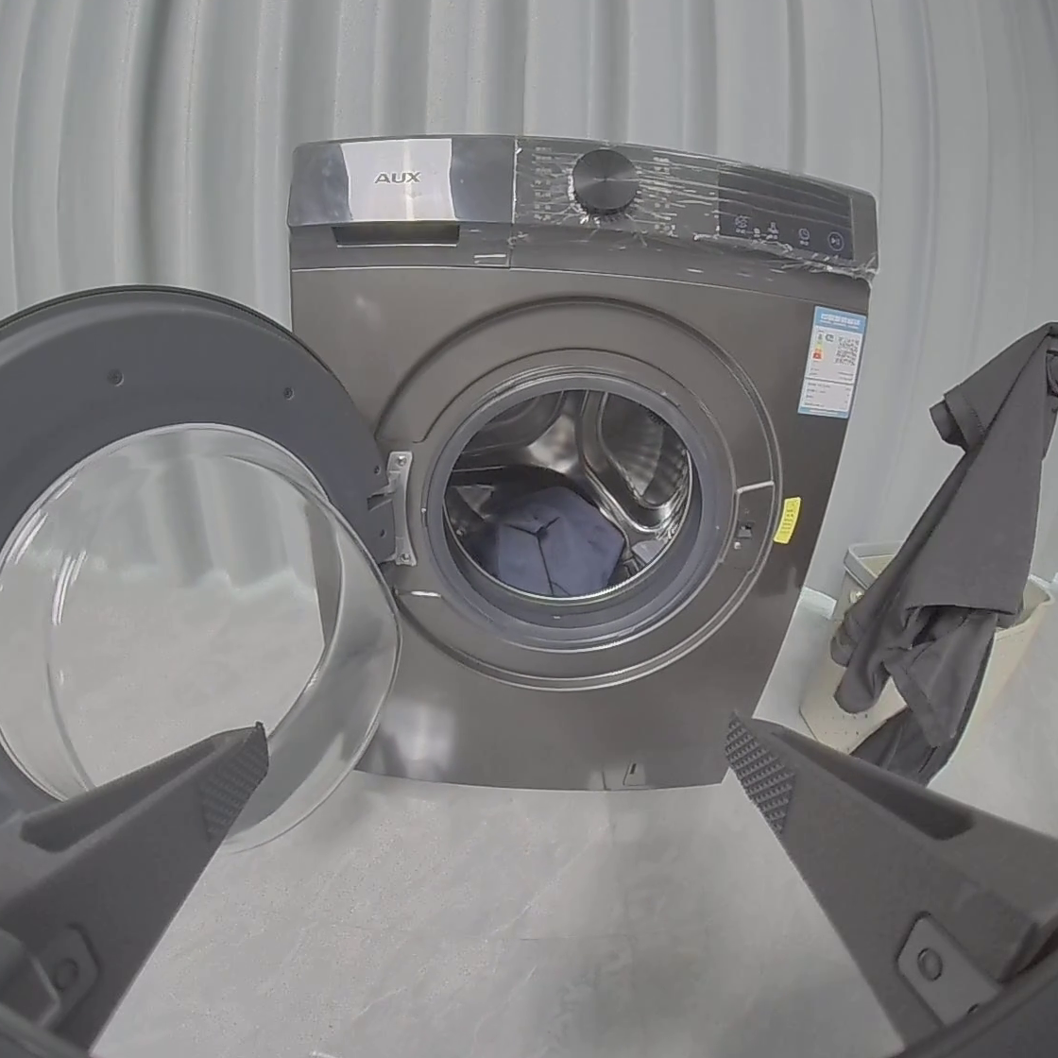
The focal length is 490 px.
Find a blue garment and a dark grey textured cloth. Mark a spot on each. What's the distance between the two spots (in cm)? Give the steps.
Blue garment: pixel (546, 543), depth ≈ 75.7 cm
Dark grey textured cloth: pixel (886, 639), depth ≈ 39.0 cm
Difference across the image ≈ 30.9 cm
Depth difference = 75.7 - 39.0 = 36.7 cm
Straight-line distance = √(difference across the image² + depth difference²) = √(30.9² + 36.7²) = 48.0 cm
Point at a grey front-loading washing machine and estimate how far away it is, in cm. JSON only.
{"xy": [634, 332], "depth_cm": 44.6}
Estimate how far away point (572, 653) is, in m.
0.58
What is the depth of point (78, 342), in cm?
20.7
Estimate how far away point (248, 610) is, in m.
0.36
